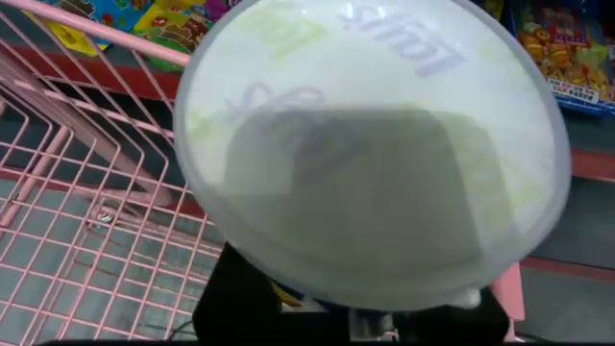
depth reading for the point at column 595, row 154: 17 inches
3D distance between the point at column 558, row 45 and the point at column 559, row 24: 2 inches
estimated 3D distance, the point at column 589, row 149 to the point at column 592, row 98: 3 inches
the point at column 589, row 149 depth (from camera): 17 inches
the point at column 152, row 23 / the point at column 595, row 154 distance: 25 inches
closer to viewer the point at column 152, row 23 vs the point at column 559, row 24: the point at column 152, row 23
